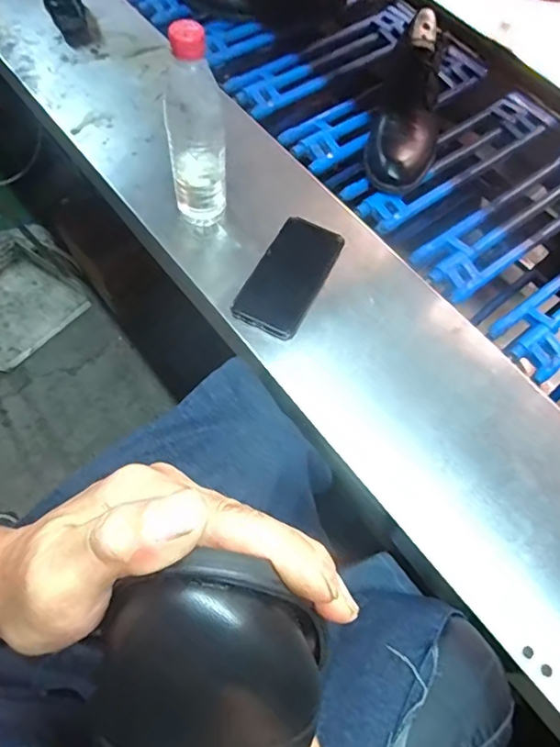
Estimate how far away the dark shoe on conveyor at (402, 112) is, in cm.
77.4
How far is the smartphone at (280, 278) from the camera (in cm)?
62.6
